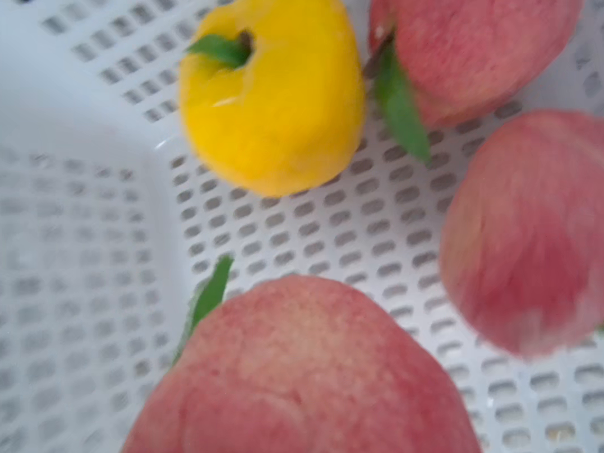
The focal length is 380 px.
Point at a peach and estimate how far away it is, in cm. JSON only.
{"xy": [480, 7], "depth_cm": 11.6}
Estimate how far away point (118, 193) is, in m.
0.210
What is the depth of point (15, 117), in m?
0.173
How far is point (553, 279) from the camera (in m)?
0.106
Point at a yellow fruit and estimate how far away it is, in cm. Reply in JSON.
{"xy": [275, 115], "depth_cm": 13.6}
